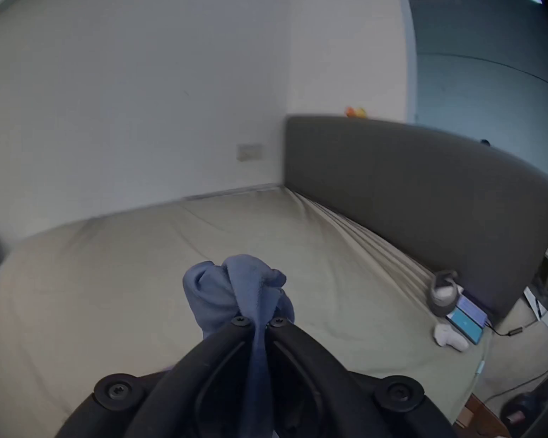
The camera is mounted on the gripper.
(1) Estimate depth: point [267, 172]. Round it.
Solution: 137 centimeters
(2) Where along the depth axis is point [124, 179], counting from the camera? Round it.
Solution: 91 centimeters
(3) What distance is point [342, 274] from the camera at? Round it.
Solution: 62 centimeters
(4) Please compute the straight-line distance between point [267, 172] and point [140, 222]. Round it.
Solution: 87 centimeters
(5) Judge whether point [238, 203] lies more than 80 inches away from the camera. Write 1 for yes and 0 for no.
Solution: 0
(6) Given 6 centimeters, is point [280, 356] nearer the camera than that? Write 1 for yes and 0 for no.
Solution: 0
